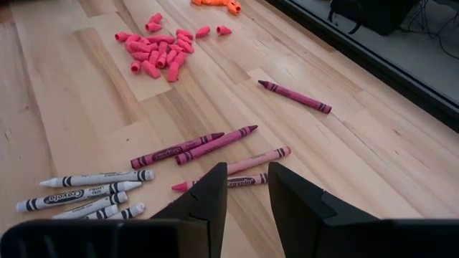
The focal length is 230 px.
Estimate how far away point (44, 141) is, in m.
0.22
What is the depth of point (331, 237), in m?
0.06
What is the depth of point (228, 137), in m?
0.23
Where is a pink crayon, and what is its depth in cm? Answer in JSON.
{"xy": [314, 104], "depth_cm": 26.9}
